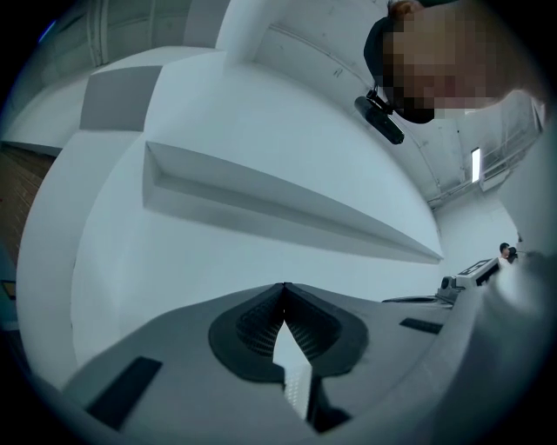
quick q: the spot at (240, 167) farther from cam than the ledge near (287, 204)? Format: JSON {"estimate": false}
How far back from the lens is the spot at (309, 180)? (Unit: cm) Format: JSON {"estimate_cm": 41.2}
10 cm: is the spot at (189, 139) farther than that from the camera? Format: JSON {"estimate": true}
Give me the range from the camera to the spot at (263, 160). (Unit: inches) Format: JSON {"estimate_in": 14.2}
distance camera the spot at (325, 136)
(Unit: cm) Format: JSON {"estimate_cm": 59.8}
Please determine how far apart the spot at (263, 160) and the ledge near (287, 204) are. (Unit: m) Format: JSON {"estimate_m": 0.199}
